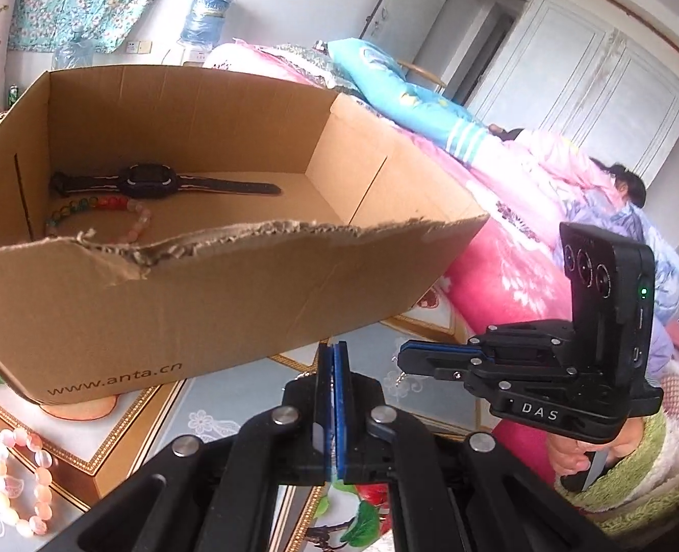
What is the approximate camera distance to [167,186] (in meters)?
0.24

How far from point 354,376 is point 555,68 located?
297.6 cm

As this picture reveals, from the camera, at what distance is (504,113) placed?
7.156 ft

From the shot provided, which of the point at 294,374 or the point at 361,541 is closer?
the point at 361,541

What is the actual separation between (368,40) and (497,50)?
4.130ft

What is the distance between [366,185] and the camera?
29.7 cm

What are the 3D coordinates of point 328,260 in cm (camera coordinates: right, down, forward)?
(-0.5, -0.7, 13.3)

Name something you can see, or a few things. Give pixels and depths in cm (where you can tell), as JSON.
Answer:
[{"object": "coloured bead bracelet", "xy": [97, 206]}, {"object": "black watch", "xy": [148, 181], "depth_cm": 22.6}, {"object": "pink bead bracelet", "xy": [23, 486]}, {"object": "torn-edged cardboard box", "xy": [225, 313], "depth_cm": 12.3}, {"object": "bed", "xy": [513, 262], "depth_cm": 38.7}]

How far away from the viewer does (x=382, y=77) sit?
0.69 meters

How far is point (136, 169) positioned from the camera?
229mm

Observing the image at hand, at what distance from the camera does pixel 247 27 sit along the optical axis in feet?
5.15

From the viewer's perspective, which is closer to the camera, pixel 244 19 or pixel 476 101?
pixel 244 19

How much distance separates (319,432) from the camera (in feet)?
0.25

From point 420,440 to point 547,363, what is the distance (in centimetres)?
15.5

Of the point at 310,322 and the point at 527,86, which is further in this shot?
the point at 527,86

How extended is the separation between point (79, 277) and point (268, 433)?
0.225 ft

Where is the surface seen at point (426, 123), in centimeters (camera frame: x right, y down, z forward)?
(21.1, -36.3, 66.8)

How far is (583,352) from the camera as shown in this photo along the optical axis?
6.01 inches
